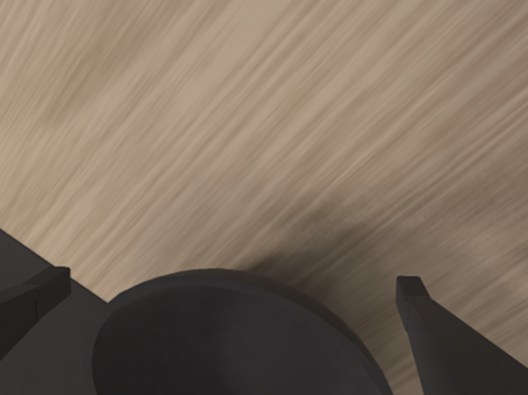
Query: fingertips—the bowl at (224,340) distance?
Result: Around 5.2 cm.
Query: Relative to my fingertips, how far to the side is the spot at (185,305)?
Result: Left 2.1 cm.
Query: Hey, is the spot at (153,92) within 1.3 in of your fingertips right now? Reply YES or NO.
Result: NO.
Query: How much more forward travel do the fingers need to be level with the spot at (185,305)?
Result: Around 3.4 cm.
